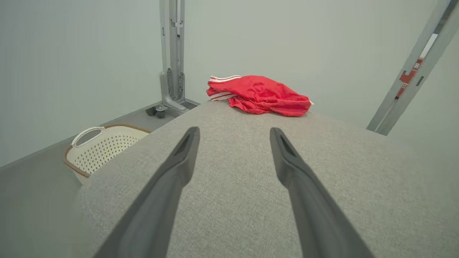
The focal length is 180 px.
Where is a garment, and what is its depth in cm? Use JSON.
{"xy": [254, 93], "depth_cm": 45.8}
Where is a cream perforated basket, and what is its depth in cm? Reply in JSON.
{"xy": [88, 155], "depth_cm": 59.1}
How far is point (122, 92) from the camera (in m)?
0.77
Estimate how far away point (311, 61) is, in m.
0.71
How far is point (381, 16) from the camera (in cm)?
55.6
